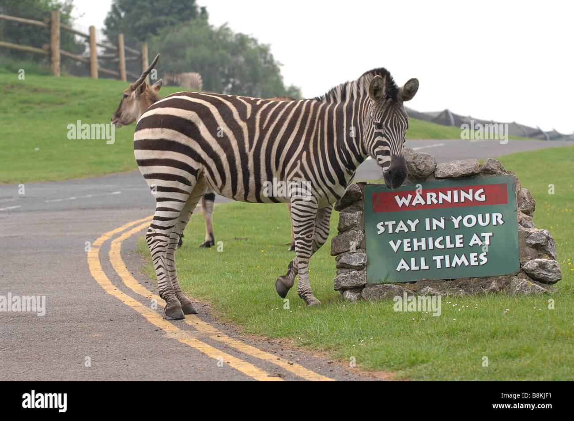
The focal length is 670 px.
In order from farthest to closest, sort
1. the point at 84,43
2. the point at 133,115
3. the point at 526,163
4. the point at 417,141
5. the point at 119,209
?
the point at 84,43 → the point at 417,141 → the point at 526,163 → the point at 119,209 → the point at 133,115

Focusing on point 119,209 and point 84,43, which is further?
point 84,43

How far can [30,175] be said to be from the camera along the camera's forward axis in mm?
24000

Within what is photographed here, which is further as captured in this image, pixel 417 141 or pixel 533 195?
pixel 417 141

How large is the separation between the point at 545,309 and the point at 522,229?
1352 mm

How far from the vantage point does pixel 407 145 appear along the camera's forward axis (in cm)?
3195

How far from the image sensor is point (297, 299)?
26.2 ft

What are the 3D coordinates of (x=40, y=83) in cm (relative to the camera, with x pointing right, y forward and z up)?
(-1512, 4103, 777)

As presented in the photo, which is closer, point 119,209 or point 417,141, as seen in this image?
point 119,209

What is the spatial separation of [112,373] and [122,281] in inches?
170

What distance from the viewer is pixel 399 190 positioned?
304 inches

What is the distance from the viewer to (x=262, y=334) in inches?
267

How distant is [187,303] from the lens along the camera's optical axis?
25.7ft

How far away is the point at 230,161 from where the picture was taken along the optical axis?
24.6 feet

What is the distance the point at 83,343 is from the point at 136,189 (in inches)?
584

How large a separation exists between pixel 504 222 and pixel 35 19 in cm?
5111

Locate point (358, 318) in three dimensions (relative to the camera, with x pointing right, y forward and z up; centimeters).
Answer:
(73, 678, -109)

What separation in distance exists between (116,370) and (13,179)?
19.4 metres

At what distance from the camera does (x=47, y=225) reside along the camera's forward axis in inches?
583

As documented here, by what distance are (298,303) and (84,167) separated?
67.1ft

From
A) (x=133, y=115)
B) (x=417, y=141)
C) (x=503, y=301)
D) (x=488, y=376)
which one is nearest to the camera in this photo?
(x=488, y=376)

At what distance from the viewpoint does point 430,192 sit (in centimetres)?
770

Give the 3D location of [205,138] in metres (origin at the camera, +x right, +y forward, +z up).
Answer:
(-0.92, 7.55, 0.81)
